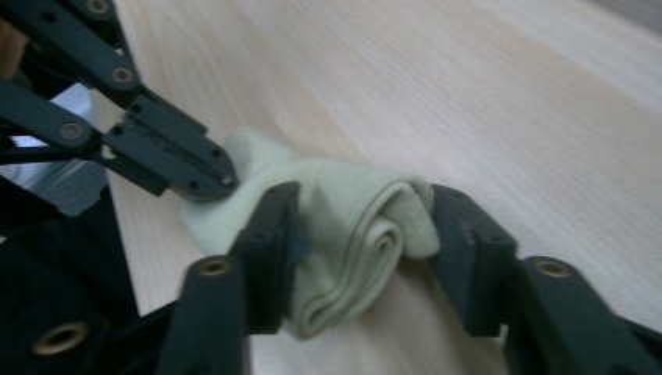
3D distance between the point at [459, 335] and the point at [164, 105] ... 12 cm.
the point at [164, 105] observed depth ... 12 cm.
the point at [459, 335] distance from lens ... 10 cm.
